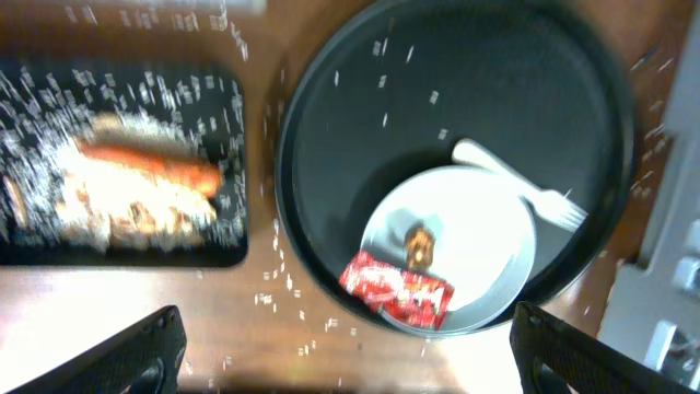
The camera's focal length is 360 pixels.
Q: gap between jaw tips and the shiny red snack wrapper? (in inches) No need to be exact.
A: 12 inches
